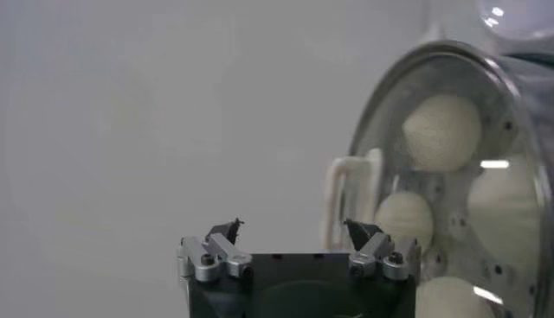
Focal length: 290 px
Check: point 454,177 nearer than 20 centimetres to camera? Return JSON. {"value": false}
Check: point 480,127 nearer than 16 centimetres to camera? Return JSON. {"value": false}
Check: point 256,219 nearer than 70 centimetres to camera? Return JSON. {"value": true}
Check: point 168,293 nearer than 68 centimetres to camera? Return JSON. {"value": true}
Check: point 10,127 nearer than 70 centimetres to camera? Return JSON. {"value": true}
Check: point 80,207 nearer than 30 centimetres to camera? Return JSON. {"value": false}
